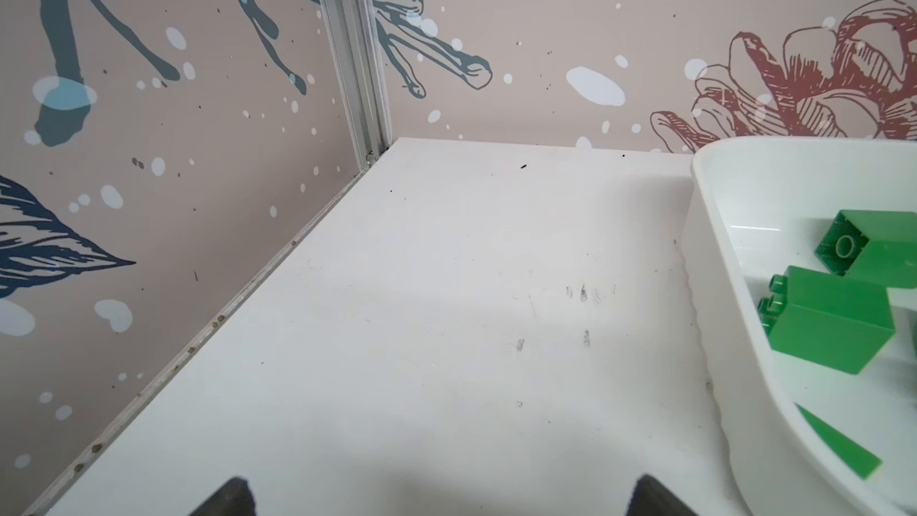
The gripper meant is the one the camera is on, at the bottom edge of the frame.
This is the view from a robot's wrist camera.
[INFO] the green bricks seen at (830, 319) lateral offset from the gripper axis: 191 mm to the right.
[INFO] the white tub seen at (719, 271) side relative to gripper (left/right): Right.
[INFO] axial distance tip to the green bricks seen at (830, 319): 91 mm.
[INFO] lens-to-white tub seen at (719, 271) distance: 177 mm.
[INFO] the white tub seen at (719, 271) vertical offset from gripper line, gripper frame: 10 mm up.
